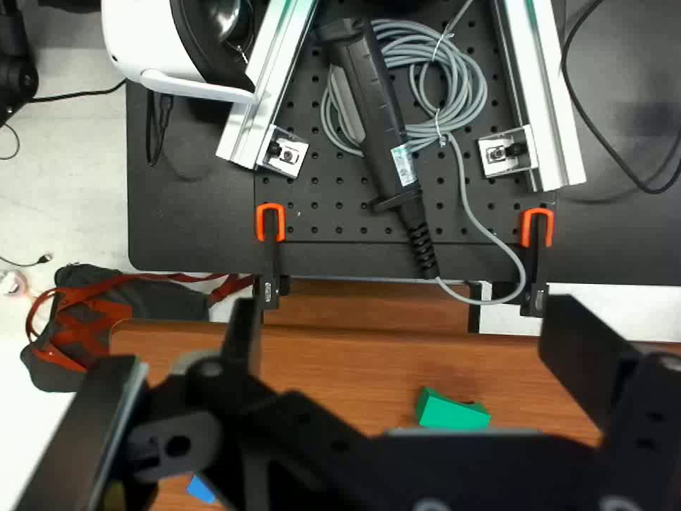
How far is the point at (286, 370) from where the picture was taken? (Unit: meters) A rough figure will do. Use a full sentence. The depth of the point at (286, 370) is 0.53 m.
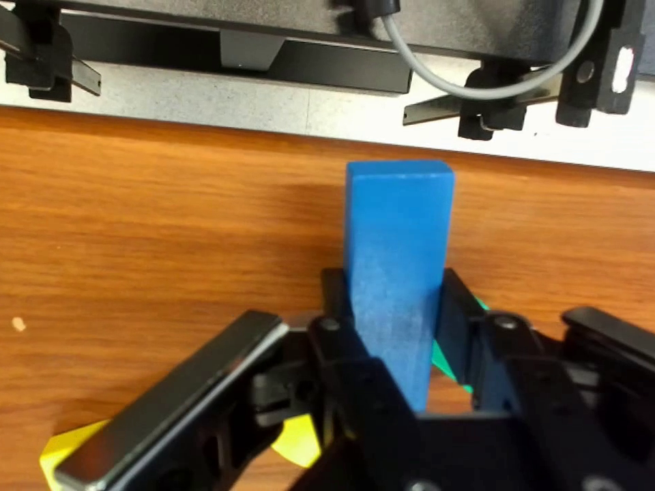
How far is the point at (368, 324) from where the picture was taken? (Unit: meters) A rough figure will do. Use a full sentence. The depth of the point at (368, 324) is 0.17 m.
